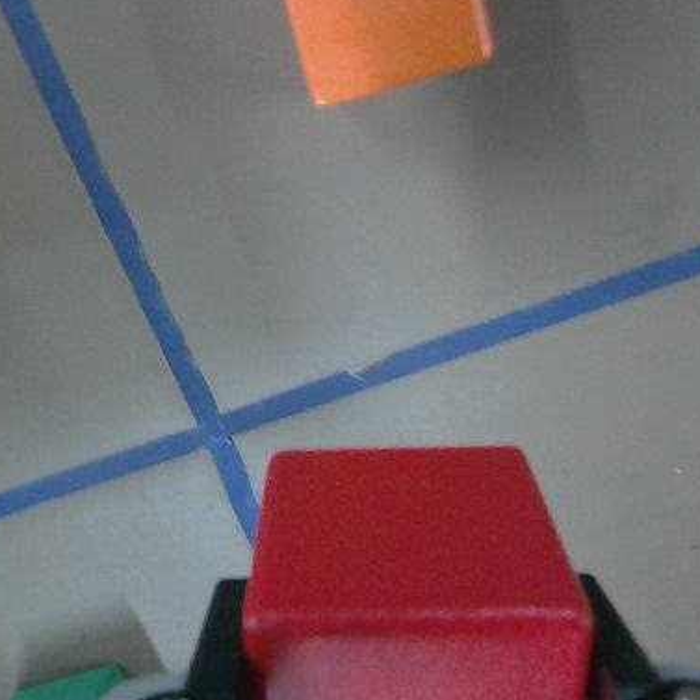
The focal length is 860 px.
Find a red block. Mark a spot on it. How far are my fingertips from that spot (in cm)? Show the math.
Where the fingertips would meet: at (403, 624), depth ≈ 16.0 cm
Red block: at (416, 628), depth ≈ 12.3 cm
Ahead = object depth − fingertip depth = 12.3 − 16.0 = -3.7 cm
Right of the fingertips ≈ -0.1 cm
Down from the fingertips ≈ -1.3 cm
Total distance = √(ahead² + right² + down²) = √((-3.7)² + (-0.1)² + (-1.3)²) = 3.9 cm
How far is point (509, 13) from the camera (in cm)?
27.0
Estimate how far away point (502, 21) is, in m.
0.271
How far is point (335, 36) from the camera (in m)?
0.228
